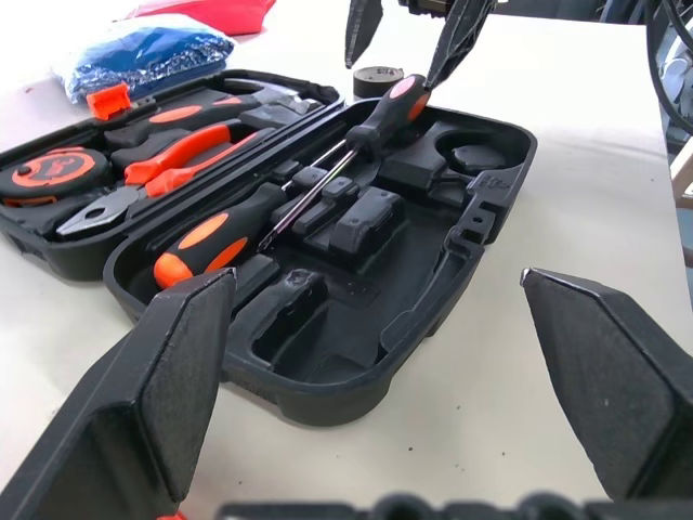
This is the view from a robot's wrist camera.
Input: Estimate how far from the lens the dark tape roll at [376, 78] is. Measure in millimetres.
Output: Approx. 360 mm.
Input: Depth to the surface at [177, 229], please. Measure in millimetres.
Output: Approx. 213 mm.
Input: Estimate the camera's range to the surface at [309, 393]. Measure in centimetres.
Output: Approx. 13.7 cm.
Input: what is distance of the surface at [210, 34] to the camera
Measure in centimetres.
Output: Approx. 43.7 cm.
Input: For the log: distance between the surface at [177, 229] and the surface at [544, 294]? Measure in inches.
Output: Approx. 7.0 in.
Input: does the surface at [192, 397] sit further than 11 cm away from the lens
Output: No.
